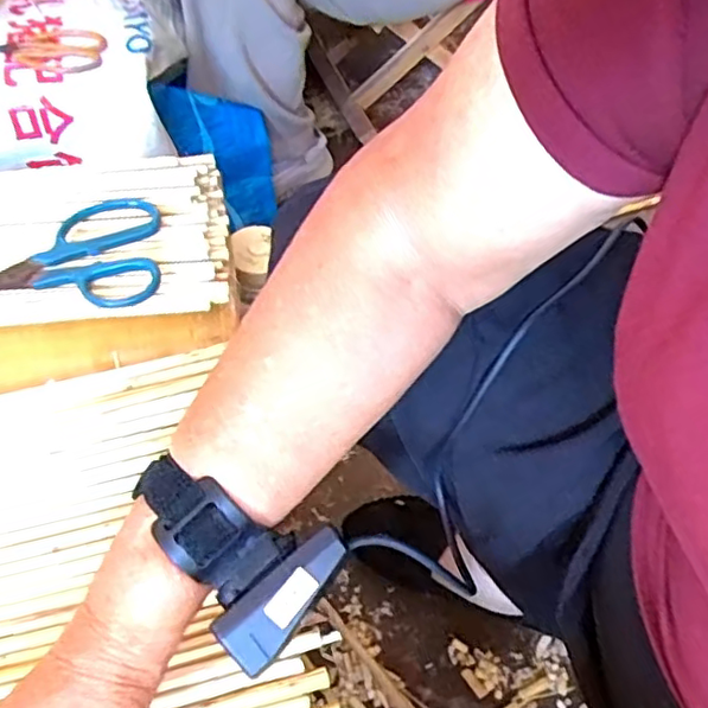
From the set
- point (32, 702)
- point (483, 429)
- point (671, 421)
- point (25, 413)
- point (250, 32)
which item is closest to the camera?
point (671, 421)

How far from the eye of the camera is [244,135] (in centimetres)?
82.0

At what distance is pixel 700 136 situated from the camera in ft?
0.67

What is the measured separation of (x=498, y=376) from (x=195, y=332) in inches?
9.77

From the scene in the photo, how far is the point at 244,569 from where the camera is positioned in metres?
0.31

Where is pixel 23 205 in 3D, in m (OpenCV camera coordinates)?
(-0.259, -0.116, 0.549)

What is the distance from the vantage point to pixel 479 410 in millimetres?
392

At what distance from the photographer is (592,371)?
0.38 metres

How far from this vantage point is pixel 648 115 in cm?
21.3

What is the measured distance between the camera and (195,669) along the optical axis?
0.37 m

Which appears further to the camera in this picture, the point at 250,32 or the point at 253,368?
the point at 250,32

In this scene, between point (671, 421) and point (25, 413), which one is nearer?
point (671, 421)

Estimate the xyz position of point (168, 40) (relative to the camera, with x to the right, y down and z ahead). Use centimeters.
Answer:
(-18.8, -31.9, 70.9)

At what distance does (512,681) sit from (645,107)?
55.9 centimetres

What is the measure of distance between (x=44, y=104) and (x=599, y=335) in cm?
52.8

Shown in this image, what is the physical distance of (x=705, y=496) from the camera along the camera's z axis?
0.749 feet

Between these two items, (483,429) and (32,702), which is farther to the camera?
(483,429)

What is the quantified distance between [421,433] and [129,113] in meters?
0.45

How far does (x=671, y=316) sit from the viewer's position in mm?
233

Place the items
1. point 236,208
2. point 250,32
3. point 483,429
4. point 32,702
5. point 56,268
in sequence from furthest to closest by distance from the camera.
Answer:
1. point 236,208
2. point 250,32
3. point 56,268
4. point 483,429
5. point 32,702

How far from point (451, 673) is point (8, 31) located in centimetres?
70.6

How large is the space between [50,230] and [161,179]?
97mm

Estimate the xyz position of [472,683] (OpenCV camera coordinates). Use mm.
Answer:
(105, 291, 628)
